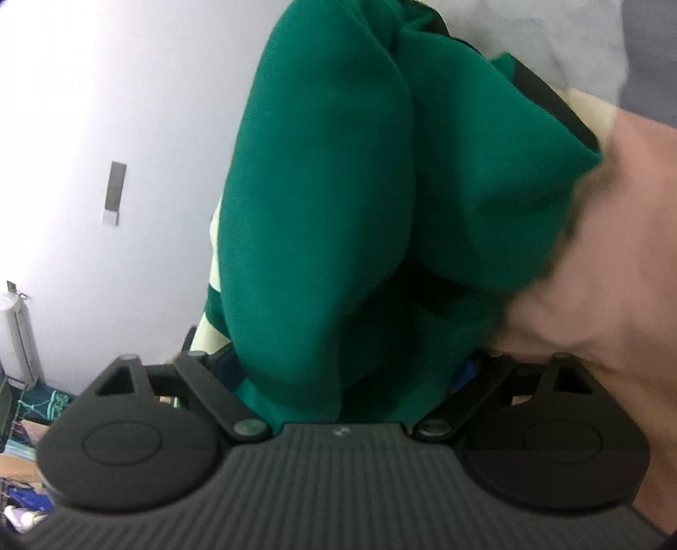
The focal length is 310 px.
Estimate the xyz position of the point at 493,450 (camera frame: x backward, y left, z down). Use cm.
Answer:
(-4.7, -2.8, 3.4)

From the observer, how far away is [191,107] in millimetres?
1326

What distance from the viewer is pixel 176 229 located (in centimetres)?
157.3

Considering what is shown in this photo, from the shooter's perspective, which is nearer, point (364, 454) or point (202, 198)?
point (364, 454)

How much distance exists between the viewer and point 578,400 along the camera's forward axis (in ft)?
0.175

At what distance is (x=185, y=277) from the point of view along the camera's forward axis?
67.15 inches

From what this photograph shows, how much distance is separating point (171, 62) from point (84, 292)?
4.718 ft

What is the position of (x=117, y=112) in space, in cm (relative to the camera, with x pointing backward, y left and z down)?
(-118.0, 114.9, -78.5)

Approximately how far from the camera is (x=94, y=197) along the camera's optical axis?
1.309 m

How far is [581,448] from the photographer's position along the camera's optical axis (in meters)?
0.040

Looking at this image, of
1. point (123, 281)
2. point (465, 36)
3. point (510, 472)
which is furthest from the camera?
point (123, 281)

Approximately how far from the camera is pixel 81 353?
63.30 inches

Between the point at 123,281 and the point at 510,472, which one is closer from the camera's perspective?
the point at 510,472

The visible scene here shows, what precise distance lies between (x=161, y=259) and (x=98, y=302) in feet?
1.840

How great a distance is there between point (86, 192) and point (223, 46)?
106.6 centimetres

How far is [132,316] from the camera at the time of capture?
1.665 m

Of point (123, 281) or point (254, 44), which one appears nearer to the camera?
point (254, 44)

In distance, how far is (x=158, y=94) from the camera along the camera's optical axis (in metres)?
1.229

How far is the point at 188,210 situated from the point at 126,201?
1.222 feet

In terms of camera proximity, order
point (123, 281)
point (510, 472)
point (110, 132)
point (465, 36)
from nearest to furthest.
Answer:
point (510, 472) < point (465, 36) < point (110, 132) < point (123, 281)

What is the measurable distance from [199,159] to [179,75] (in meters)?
0.474

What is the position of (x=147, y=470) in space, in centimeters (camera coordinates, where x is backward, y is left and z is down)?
(-3.8, 3.4, 3.6)

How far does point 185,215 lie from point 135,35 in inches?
42.02
